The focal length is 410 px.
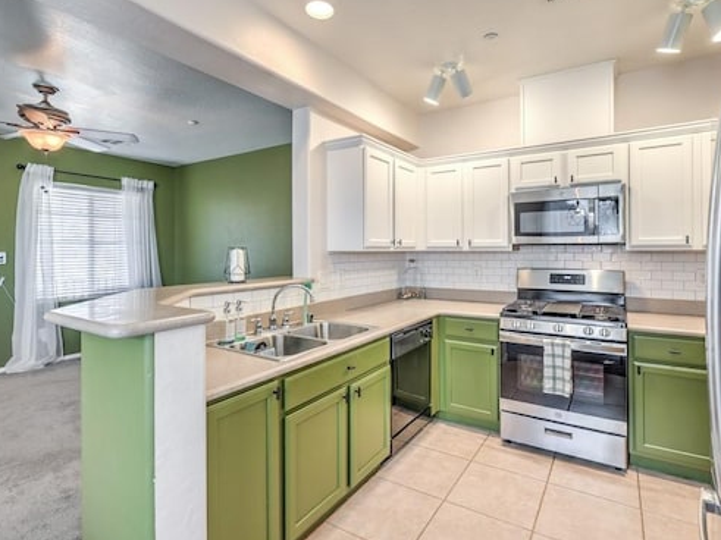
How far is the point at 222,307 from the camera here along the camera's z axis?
8.08 ft

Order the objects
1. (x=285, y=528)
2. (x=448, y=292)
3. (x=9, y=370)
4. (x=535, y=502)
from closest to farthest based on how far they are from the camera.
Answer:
(x=285, y=528) < (x=535, y=502) < (x=448, y=292) < (x=9, y=370)

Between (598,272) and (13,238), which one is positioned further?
(13,238)

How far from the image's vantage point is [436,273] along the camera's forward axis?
404cm

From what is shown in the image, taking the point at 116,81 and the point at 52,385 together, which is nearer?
the point at 116,81

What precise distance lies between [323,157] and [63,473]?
2758 millimetres

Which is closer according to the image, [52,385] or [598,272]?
[598,272]

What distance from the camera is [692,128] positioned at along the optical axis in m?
2.57

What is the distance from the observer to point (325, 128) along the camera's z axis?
318 centimetres

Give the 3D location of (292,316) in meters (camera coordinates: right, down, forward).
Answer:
(-0.47, 0.32, 2.90)

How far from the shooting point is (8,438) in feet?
10.7

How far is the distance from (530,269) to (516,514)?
1920 millimetres

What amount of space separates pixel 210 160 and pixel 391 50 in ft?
13.6

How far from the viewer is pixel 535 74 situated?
3.18m

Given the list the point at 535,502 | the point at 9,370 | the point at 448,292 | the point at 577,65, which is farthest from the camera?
the point at 9,370

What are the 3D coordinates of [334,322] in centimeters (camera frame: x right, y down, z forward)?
(-18, 36, 289)

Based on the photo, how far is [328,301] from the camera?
10.6 ft

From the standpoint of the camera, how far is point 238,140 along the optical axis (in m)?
5.15

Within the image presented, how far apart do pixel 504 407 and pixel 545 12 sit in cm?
263

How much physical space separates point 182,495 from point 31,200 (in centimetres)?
512

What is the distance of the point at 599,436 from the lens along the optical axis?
259 centimetres

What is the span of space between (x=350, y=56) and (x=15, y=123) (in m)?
3.89

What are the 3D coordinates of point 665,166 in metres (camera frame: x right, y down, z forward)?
(2.12, -0.72, 2.68)
